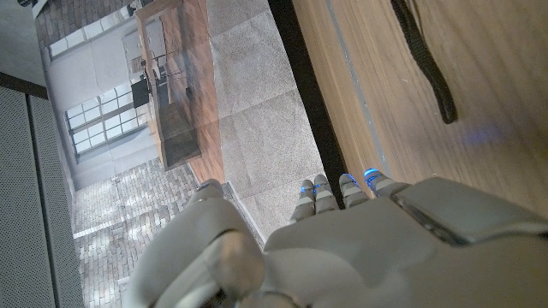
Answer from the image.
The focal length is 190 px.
> depth of pixel (193,50) relative to the dark strap at (427,60), how much more
A) 34 inches
B) 17 inches
B
> Looking at this photo, would you say pixel (241,132) is nearer to the camera than pixel (424,85)?
A) No
B) Yes
A
> Farther one, pixel (244,197) or pixel (469,162)?
A) pixel (244,197)
B) pixel (469,162)
A
> please estimate depth for pixel (305,173)
A) 33 inches
B) 19 inches
B
> What distance is pixel (305,172) from the camera at?
A) 19 inches
B) 12 inches
C) 31 inches
D) 49 inches
A
